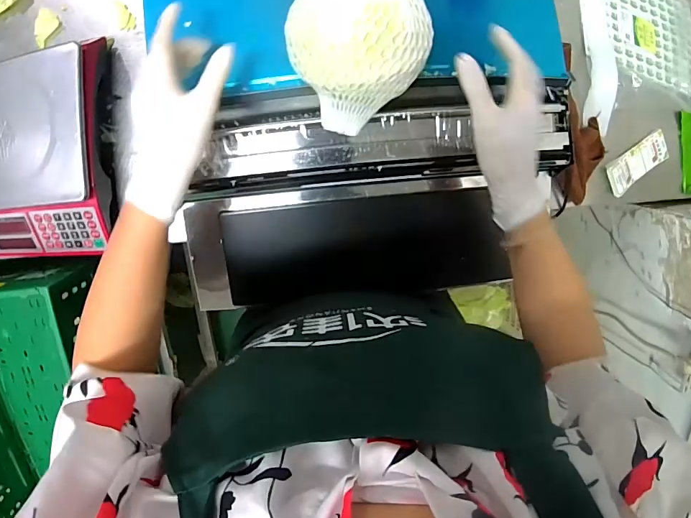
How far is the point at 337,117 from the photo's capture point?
1.316ft

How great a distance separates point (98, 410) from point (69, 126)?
401mm

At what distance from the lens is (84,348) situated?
0.339m

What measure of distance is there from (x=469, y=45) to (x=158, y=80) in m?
0.328

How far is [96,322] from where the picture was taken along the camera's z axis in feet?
1.096

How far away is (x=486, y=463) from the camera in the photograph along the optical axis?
211mm

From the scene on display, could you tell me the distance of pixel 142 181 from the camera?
13.23 inches

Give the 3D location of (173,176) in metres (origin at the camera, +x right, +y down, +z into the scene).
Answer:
(-0.137, -0.067, 0.334)

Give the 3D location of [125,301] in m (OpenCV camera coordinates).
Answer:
(-0.180, 0.037, 0.334)

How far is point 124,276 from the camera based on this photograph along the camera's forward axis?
33.4 cm

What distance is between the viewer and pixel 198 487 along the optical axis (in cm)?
20.6

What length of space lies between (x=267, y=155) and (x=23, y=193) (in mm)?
348

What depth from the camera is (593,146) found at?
1.943 feet

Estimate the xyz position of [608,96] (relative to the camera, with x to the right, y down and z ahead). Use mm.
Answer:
(436, -247, 587)

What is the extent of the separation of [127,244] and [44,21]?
0.506 meters

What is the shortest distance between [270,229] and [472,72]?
1.004 feet

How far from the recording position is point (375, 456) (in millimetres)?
212
